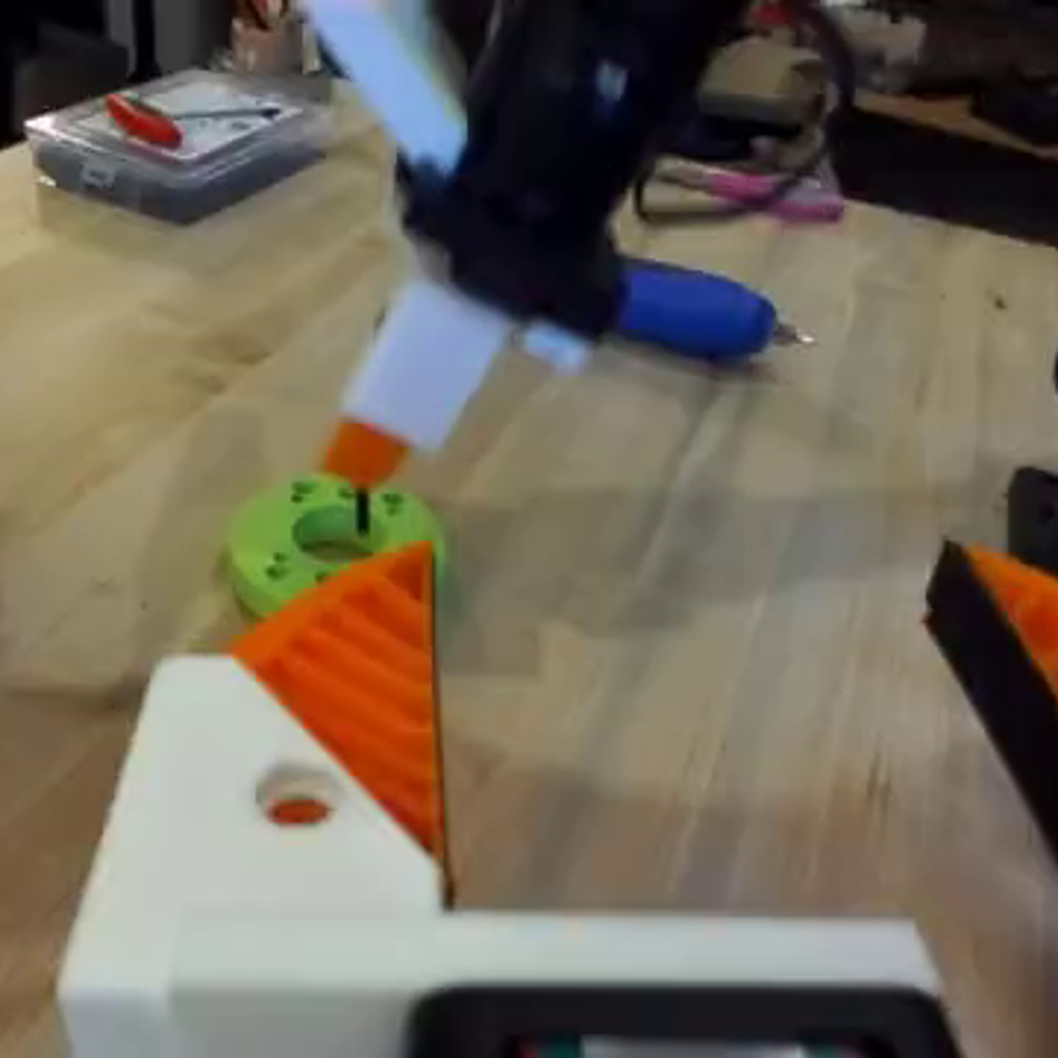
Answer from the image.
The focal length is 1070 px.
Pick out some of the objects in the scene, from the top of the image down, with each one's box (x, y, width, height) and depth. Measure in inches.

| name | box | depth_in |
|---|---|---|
| clear plastic box | [26, 71, 303, 152] | 28.3 |
| blue screwdriver | [614, 259, 200, 108] | 24.0 |
| green ring | [226, 473, 221, 144] | 16.3 |

